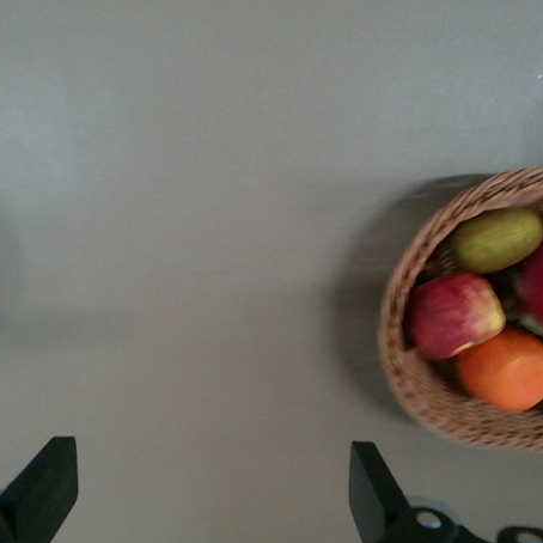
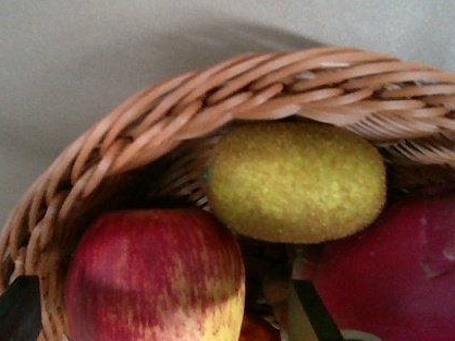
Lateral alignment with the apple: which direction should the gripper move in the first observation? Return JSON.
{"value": "right"}
